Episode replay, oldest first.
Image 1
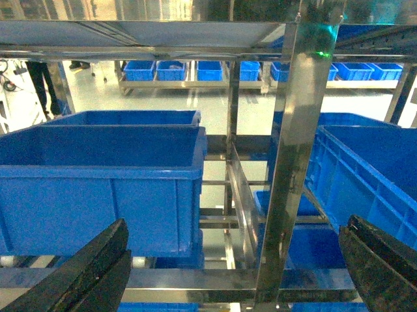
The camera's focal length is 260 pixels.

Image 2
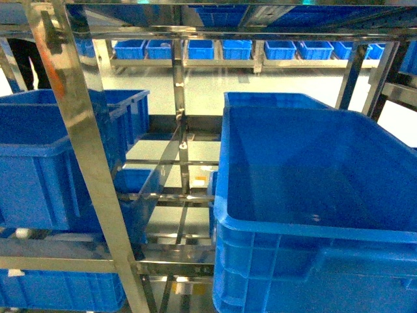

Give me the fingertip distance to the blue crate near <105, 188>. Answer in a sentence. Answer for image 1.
The separation between the fingertips and the blue crate near <105, 188> measures 35.8 centimeters.

